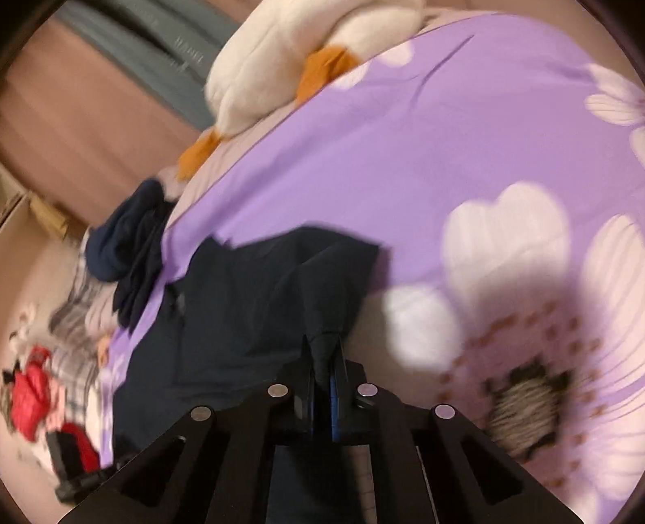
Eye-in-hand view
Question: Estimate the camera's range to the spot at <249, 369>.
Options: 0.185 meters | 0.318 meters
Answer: 0.185 meters

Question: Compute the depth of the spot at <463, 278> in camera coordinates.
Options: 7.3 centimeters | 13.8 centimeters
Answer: 13.8 centimeters

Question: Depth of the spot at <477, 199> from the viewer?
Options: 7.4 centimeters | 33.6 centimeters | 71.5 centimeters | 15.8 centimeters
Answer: 15.8 centimeters

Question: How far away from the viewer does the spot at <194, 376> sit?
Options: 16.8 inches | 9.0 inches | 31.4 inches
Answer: 9.0 inches

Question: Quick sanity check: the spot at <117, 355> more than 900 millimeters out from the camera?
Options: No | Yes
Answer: No

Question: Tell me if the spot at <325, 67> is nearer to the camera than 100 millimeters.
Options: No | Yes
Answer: No

